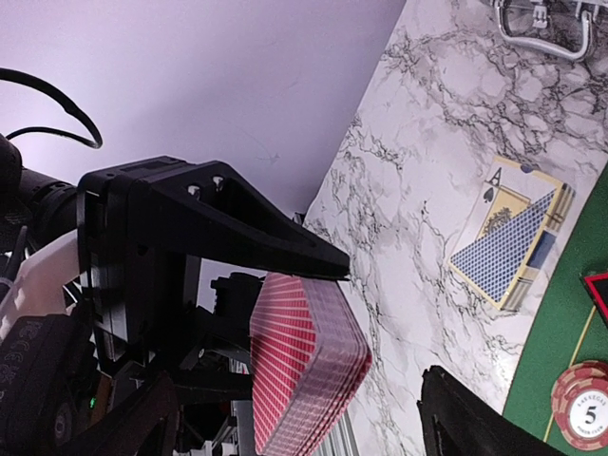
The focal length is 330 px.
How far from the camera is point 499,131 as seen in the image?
0.732ft

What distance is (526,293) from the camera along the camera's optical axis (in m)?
0.176

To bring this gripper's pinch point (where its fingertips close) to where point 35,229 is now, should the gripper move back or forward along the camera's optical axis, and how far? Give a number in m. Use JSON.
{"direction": "forward", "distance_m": 0.028}

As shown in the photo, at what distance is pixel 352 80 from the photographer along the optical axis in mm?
497

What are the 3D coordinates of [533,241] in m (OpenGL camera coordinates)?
(0.144, -0.010, -0.163)

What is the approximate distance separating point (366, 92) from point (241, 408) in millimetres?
734

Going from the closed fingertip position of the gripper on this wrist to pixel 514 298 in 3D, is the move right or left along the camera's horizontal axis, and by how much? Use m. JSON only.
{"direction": "right", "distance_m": 0.139}

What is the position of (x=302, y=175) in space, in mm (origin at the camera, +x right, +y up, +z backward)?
(12, 94, -602)

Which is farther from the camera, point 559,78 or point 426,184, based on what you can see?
point 426,184

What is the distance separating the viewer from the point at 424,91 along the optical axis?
33.1 centimetres

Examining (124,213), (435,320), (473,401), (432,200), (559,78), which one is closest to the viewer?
(473,401)

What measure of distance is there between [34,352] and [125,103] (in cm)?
51.8

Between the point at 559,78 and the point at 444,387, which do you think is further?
the point at 559,78

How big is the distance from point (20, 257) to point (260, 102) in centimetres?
47.4

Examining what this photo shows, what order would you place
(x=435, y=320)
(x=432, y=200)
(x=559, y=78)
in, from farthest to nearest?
1. (x=432, y=200)
2. (x=435, y=320)
3. (x=559, y=78)

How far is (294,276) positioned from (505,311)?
0.557 ft

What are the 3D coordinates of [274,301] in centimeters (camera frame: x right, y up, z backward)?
(-0.9, -3.2, -13.7)

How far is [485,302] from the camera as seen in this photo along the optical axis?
208 mm

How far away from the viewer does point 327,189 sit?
533 millimetres

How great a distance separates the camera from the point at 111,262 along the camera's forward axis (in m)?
0.106

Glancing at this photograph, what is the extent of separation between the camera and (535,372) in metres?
0.152

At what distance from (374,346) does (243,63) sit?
1.426ft

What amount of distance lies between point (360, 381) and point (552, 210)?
16.1 cm

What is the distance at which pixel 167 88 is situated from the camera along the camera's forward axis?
1.538 ft

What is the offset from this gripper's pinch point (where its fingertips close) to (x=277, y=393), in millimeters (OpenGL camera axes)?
(-7, -4, -5)

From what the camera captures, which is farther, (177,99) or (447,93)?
(177,99)

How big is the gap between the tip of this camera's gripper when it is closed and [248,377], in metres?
0.053
